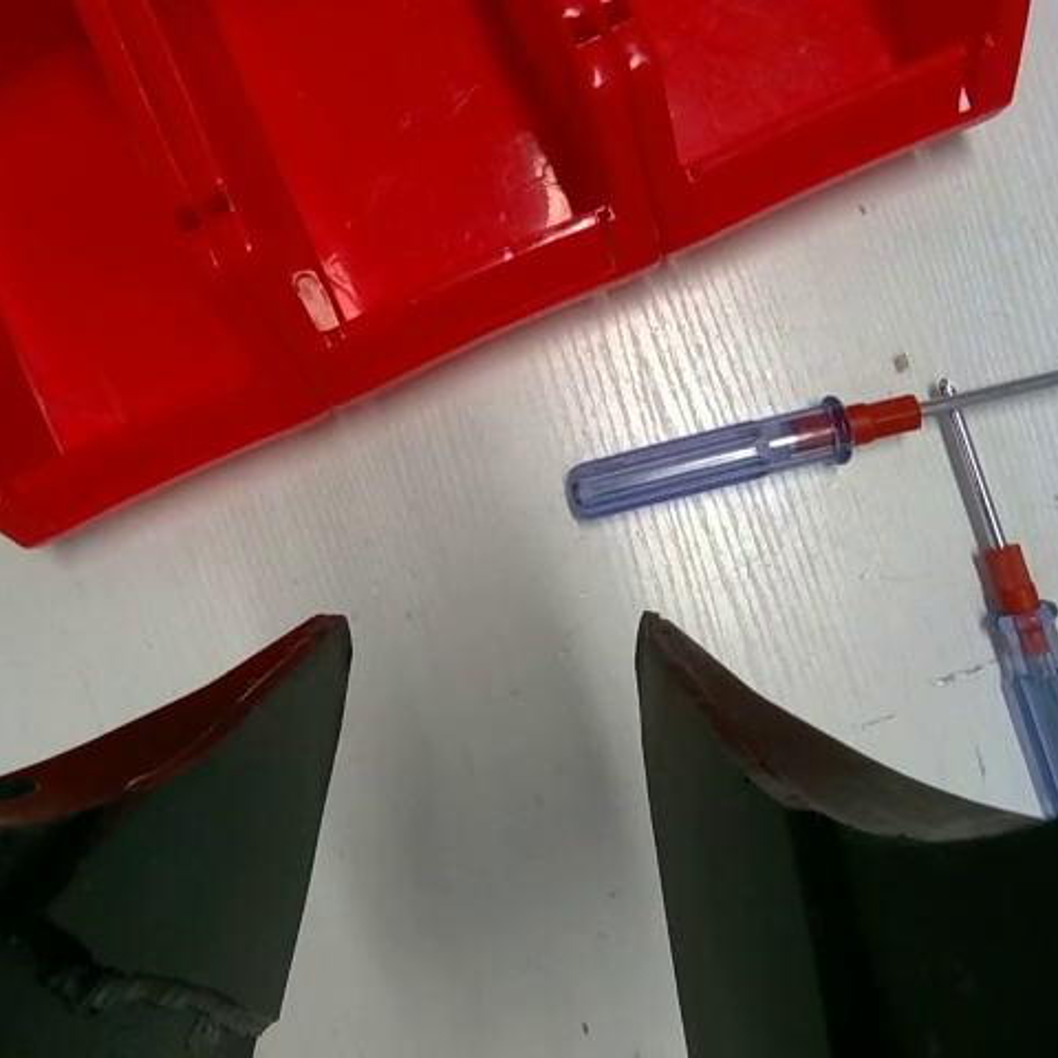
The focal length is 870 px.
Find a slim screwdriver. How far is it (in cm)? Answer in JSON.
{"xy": [739, 452], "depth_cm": 29.2}
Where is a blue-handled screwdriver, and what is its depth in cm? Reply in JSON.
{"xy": [1043, 688], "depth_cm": 29.6}
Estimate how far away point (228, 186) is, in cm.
24.0
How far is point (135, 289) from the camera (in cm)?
31.7
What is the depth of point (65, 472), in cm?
28.3
